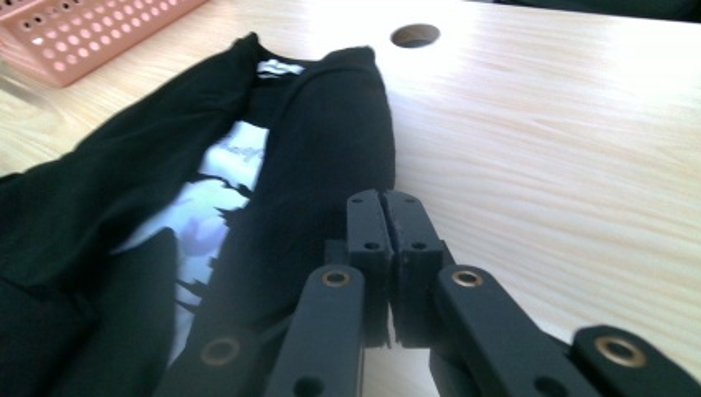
- depth at the point at <134, 318> (m): 0.20
- the point at <243, 70> camera range (m): 0.33
- the point at <549, 202> distance from lens (m): 0.21
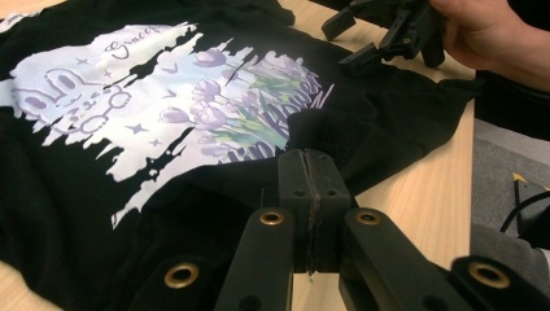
- depth at the point at <349, 143> (m): 0.22
- the point at <494, 223> camera range (m): 1.08
- the point at <454, 148> distance from lens (m): 0.26
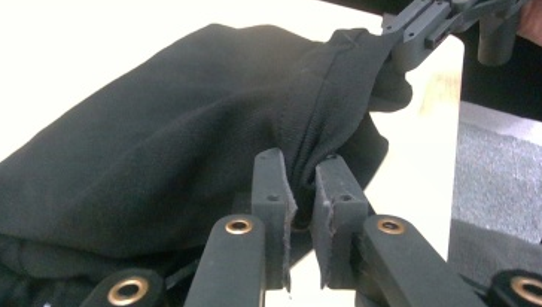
- depth at the point at <515, 212> (m): 1.11
- the point at <484, 194> camera range (m): 1.14
- the point at <136, 179> distance from lens (m): 0.14
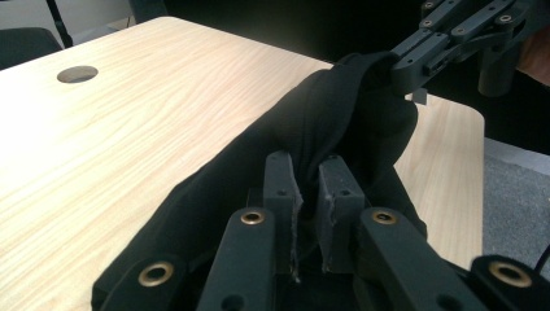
- depth at the point at <335, 128> (m): 0.12
- the point at <519, 162> camera range (m): 1.34
- the point at <56, 165> distance from lens (m): 0.27
